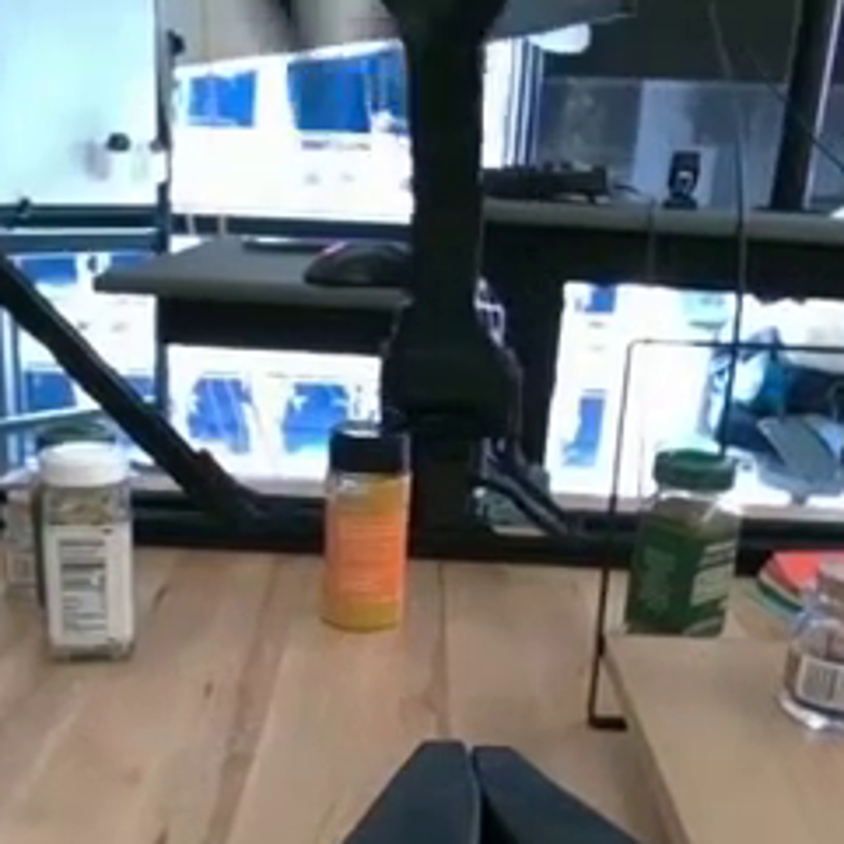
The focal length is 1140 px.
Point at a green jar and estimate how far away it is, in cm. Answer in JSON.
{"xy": [688, 523], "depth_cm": 60.1}
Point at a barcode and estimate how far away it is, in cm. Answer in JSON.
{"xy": [838, 684], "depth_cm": 43.4}
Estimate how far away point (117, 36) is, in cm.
289.4
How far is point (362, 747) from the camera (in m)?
0.51
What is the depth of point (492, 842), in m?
0.09
